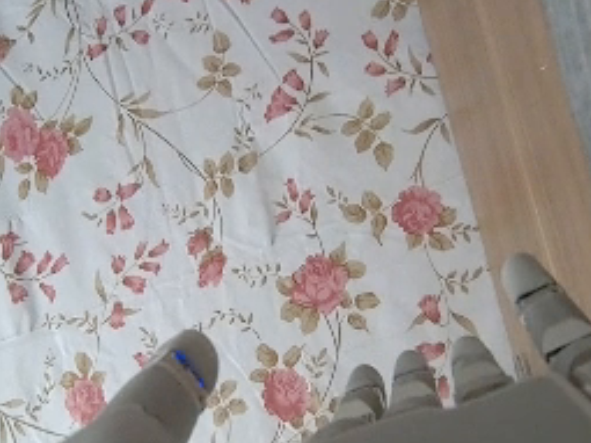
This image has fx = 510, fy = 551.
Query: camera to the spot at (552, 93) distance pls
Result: 26.8 centimetres
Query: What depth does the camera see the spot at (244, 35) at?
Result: 55.8 centimetres
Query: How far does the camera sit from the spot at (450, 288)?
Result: 46.2 centimetres
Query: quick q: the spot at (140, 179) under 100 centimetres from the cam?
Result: yes
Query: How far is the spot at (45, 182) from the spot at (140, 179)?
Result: 11.0 centimetres
